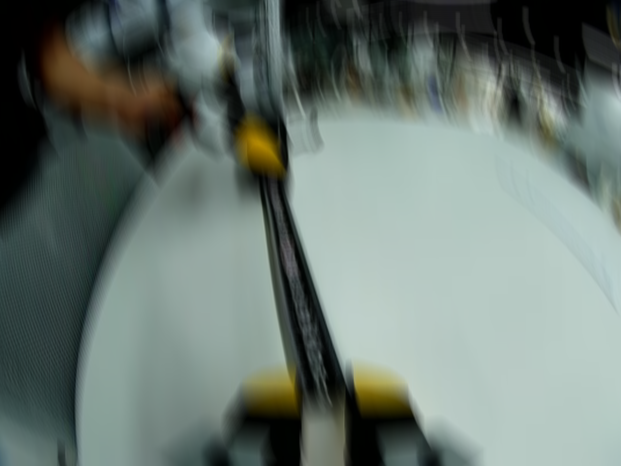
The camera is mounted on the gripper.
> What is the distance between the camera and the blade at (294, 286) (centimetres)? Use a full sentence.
The distance from the camera to the blade at (294, 286) is 15.7cm.
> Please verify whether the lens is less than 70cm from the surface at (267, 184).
Yes.
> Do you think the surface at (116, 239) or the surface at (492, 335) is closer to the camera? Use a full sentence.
Measured from the camera, the closer of the surface at (116, 239) and the surface at (492, 335) is the surface at (492, 335).
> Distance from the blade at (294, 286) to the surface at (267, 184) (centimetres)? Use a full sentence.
The distance of the surface at (267, 184) from the blade at (294, 286) is about 14.8cm.
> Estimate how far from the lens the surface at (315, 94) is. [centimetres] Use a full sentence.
The photo places the surface at (315, 94) at a depth of 405.0cm.
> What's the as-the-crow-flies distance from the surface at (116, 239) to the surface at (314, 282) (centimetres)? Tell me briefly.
Straight-line distance, the surface at (116, 239) to the surface at (314, 282): 28.6cm.
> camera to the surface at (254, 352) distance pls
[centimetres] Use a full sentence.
The range from the camera to the surface at (254, 352) is 13.0cm.
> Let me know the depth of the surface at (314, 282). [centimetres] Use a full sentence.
The surface at (314, 282) lies at roughly 17.0cm from the camera.
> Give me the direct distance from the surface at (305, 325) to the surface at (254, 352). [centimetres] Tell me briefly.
Straight-line distance, the surface at (305, 325) to the surface at (254, 352): 3.6cm.
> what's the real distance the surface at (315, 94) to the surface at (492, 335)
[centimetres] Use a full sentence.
The segment joining the surface at (315, 94) and the surface at (492, 335) has a length of 474.0cm.
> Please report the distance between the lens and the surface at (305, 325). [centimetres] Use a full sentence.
From where the picture was taken, the surface at (305, 325) is about 13.3cm away.
